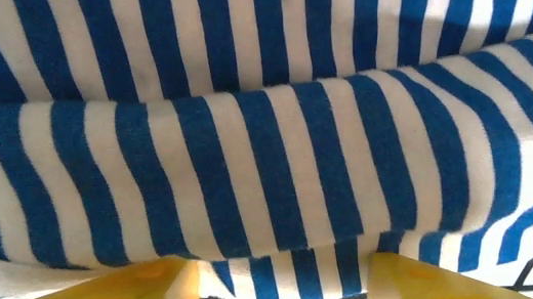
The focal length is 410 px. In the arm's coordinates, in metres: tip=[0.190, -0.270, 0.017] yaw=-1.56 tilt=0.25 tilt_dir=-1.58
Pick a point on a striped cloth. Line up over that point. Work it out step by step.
Striped cloth: pixel (279, 81)
Going straight down, the gripper lands at: (282, 271)
Gap right in the picture ≈ 0.002 m
Gap up in the picture ≈ 0.043 m
Picture right, in the arm's axes = (cos(yaw), sin(yaw)) = (cos(-1.56), sin(-1.56)) = (0.011, -1.000)
Picture up, in the arm's axes = (-sin(yaw), cos(yaw)) = (1.000, 0.011)
Move = gap right · picture right + gap up · picture up = 0.002 · (0.011, -1.000) + 0.043 · (1.000, 0.011) = (0.043, -0.002) m
New position = tip + move = (0.190, -0.270) + (0.043, -0.002) = (0.233, -0.272) m
Length of the move = √(0.043² + (-0.002)²) = 0.043 m
Lined up before the move (within 0.02 m)? 0.043 ≥ 0.02, so no
